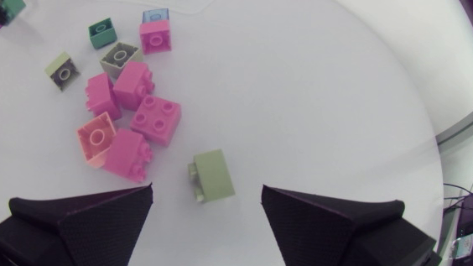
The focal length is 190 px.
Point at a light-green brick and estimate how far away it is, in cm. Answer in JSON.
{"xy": [213, 174], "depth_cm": 11.8}
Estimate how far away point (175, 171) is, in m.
0.147
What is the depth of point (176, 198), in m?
0.139
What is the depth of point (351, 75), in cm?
21.8
